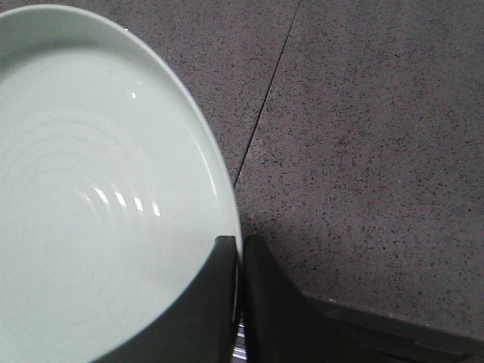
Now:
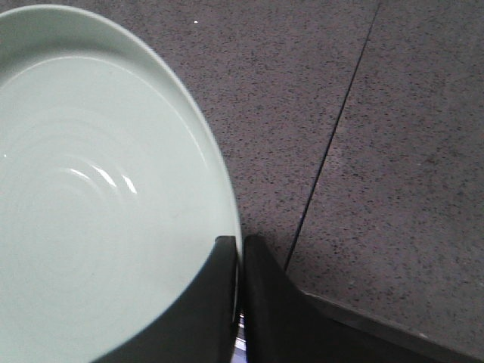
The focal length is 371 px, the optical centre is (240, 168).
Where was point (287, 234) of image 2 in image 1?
hidden
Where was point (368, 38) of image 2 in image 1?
[289, 35]
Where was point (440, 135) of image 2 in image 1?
[351, 119]
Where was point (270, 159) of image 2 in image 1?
hidden
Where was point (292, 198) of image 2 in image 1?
hidden
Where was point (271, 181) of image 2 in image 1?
hidden
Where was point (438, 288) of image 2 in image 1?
[346, 256]
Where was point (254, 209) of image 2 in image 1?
hidden
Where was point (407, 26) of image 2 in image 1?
[325, 21]
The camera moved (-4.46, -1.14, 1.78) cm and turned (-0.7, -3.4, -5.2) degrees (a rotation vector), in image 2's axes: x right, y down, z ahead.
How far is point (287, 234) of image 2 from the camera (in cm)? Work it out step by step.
Match in image 1: hidden, so can't triangulate
Depth ≈ 28.4 cm
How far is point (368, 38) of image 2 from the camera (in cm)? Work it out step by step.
Match in image 1: (289, 35)
Lens distortion: small
Without the rotation = (289, 35) rotated by (0.7, 3.4, 5.2) degrees = (324, 34)
Parallax in x = 324 − 368 = -44 px
Pixels from centre = 324 − 240 = 84 px
Depth = (focal length × move right − pixels from centre × move ahead) / parallax = (371 × (-4.46) − 84 × 1.78) / (-44) = (-1654.66 − 149.52) / (-44) = -1804.18 / (-44) = 41.0 cm
